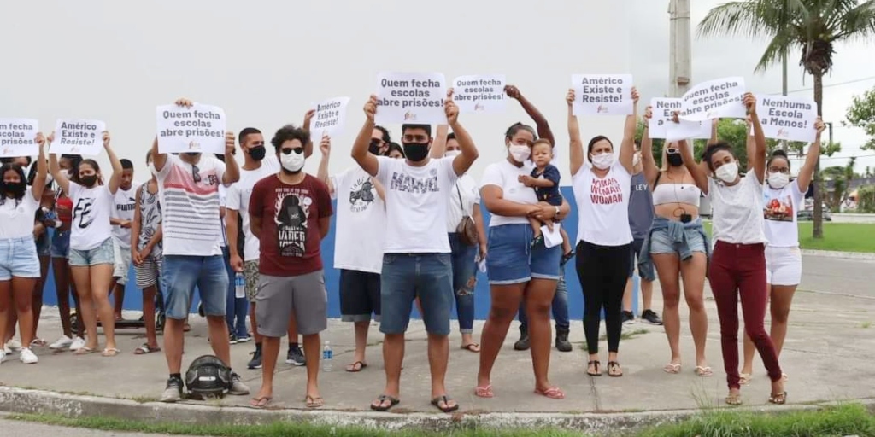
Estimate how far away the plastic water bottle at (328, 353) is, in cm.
682.8
